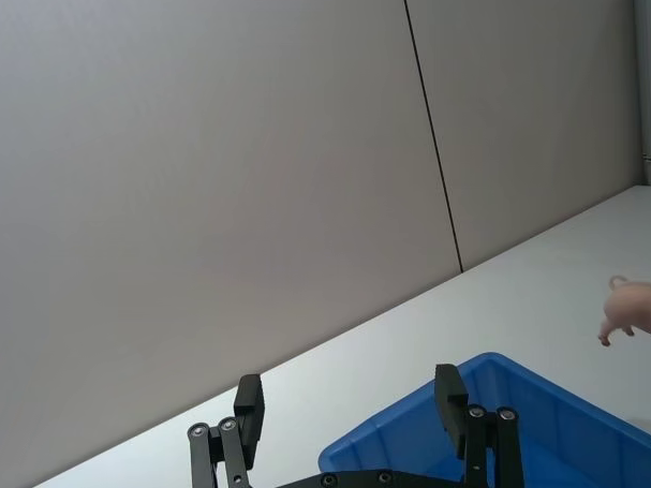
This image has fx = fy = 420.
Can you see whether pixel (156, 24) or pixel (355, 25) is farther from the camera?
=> pixel (355, 25)
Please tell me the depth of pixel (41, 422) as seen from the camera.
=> 47.4 cm
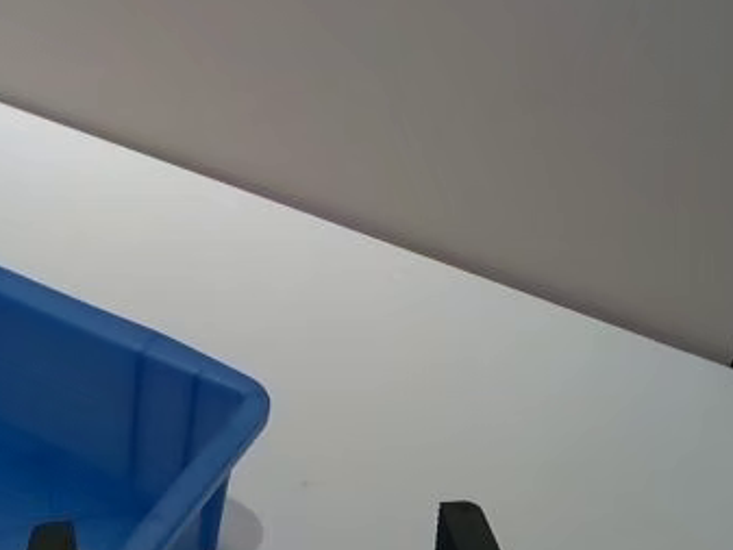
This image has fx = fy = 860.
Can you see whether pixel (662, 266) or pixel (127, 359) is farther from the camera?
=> pixel (662, 266)
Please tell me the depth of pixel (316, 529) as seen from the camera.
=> 34.6 cm
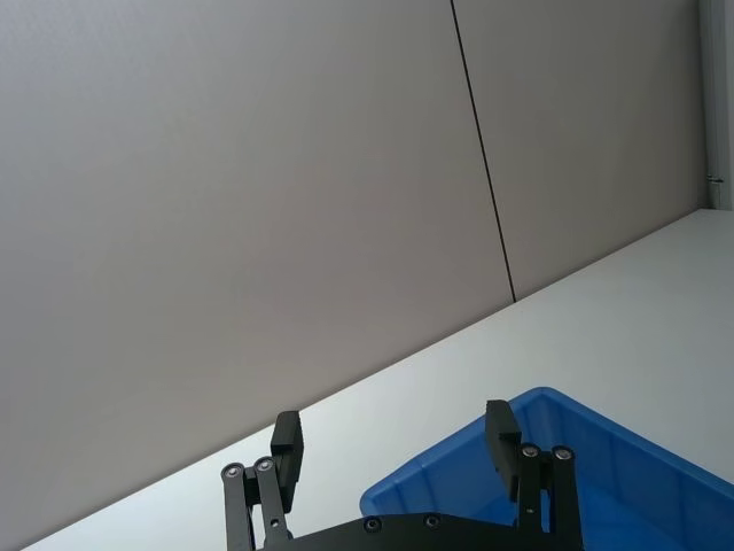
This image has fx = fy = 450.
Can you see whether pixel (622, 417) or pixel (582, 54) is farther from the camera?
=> pixel (582, 54)
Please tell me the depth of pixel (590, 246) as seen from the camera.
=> 71.5 cm
